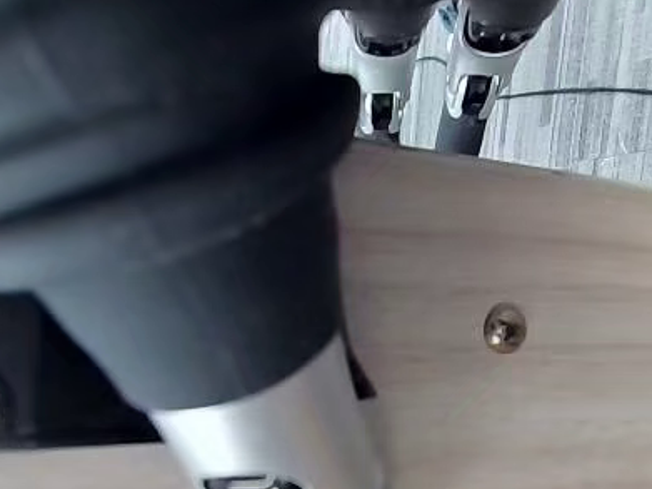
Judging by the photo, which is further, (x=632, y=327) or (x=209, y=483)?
(x=632, y=327)

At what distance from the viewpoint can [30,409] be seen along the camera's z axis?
0.062m

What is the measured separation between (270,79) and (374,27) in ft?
0.320

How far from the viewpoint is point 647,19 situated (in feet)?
2.817

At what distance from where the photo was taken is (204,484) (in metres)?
0.060

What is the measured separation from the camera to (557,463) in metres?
0.099

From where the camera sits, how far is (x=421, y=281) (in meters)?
0.094

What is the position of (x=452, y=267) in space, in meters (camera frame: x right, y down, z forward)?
(0.024, 0.005, 0.096)

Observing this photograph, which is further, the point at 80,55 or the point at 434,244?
the point at 434,244

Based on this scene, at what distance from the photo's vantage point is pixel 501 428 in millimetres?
96

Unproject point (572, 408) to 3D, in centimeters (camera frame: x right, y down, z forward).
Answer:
(5.2, 3.4, 10.2)

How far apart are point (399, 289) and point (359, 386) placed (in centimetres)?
2.1

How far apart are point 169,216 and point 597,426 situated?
0.102 metres

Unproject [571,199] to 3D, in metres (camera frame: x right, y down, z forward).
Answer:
(0.050, -0.009, 0.105)

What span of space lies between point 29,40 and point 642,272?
11.6cm

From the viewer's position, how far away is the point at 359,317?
8.8cm

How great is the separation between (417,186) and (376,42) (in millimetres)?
71

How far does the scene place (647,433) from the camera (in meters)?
0.109

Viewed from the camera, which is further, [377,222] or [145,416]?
[377,222]

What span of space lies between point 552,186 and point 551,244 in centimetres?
1.2

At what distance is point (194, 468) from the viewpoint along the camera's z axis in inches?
2.37
